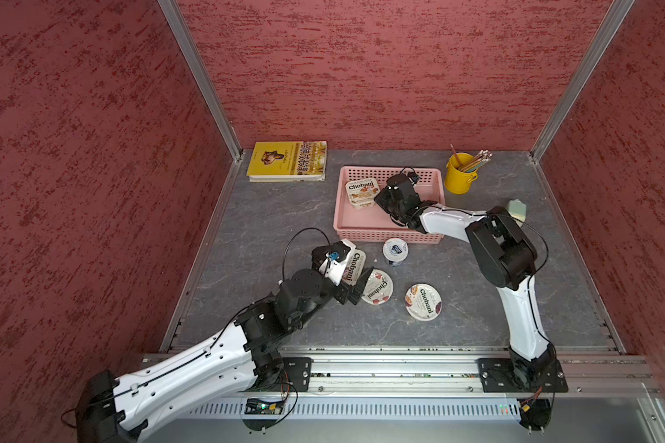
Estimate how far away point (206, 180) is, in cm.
106.5
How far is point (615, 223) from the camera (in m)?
0.871
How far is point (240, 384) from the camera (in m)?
0.612
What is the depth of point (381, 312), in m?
0.853
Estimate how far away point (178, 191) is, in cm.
91.2
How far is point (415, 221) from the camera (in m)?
0.778
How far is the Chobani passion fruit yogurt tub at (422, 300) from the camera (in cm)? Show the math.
Edge pixels: (409, 314), (436, 287)
Real size ≈ 9.9 cm
Size in pixels = sqrt((436 - 409)^2 + (314 - 287)^2) = 38 px
Focal length ≈ 310 px
Distance = focal length * real size / size in pixels = 310 * 9.9 / 38 = 80.8 cm
